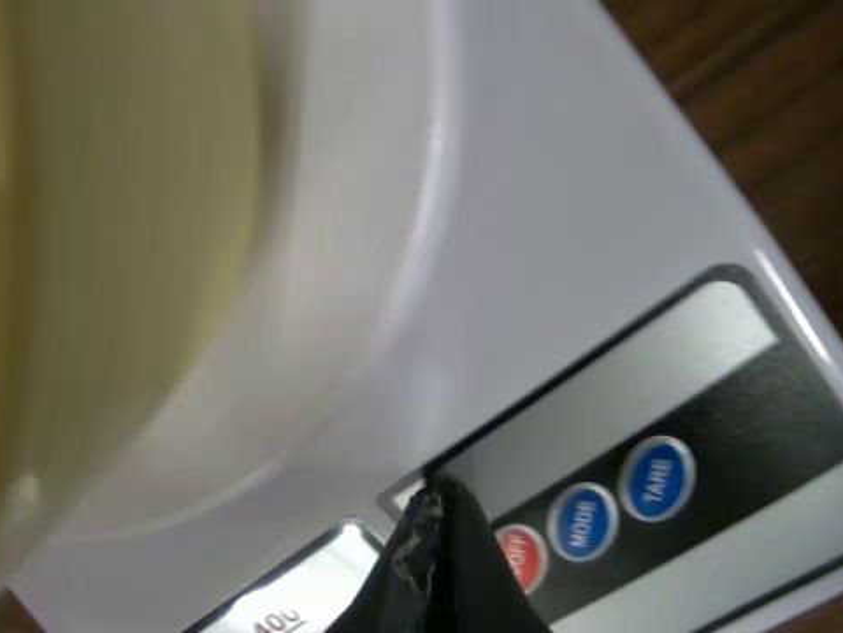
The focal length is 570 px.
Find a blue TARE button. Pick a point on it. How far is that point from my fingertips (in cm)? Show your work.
Where the fingertips would meet: at (449, 519), depth ≈ 9.5 cm
Blue TARE button: at (659, 468), depth ≈ 9.1 cm
Ahead = object depth - fingertip depth = 9.1 - 9.5 = -0.4 cm
Right of the fingertips ≈ 3.4 cm
Down from the fingertips ≈ -1.0 cm
Distance = √(ahead² + right² + down²) = √((-0.4)² + 3.4² + (-1.0)²) = 3.6 cm
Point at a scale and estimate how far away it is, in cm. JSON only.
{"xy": [613, 371], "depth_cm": 8.7}
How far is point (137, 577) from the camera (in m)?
0.108
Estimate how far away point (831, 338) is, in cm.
8.5
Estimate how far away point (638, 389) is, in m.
0.088
